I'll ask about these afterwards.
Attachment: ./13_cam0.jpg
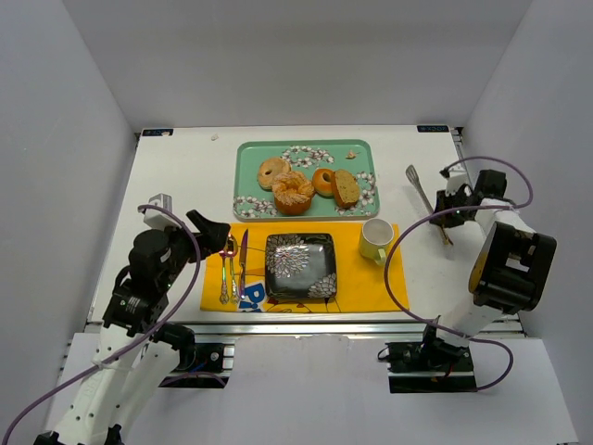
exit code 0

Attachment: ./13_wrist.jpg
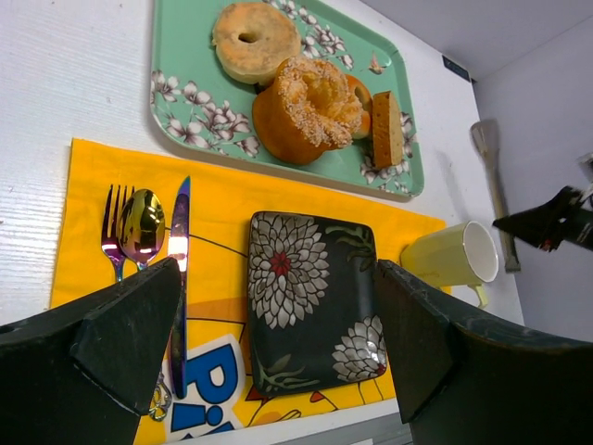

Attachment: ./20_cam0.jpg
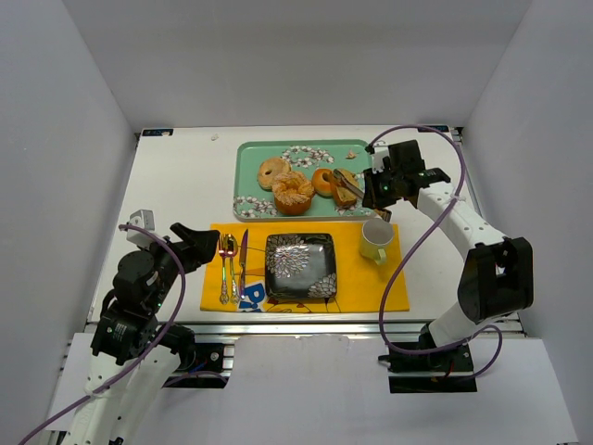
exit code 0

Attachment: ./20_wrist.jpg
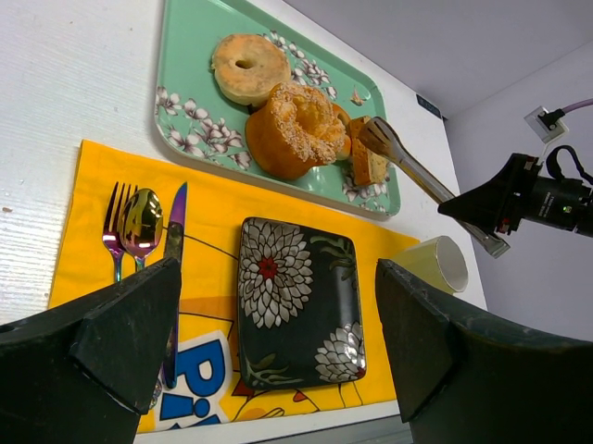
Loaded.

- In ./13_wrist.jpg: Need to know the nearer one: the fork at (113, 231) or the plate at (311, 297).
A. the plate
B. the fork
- B
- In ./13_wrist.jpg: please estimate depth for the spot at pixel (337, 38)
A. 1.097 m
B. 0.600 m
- B
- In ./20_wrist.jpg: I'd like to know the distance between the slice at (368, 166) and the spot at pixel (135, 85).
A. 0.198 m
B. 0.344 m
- B
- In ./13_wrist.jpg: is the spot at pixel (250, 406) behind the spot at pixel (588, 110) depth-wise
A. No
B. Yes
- A
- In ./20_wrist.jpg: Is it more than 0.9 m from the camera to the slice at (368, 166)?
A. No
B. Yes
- A
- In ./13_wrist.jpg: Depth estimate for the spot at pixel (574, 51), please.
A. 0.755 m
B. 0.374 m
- A
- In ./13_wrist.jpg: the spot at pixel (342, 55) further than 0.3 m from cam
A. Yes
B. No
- A
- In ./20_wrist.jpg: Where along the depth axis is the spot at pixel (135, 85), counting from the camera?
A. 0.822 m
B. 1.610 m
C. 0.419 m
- C
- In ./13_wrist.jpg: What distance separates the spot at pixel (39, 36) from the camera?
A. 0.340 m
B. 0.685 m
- A
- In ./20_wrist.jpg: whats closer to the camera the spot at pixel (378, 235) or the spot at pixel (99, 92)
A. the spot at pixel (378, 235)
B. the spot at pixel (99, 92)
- B
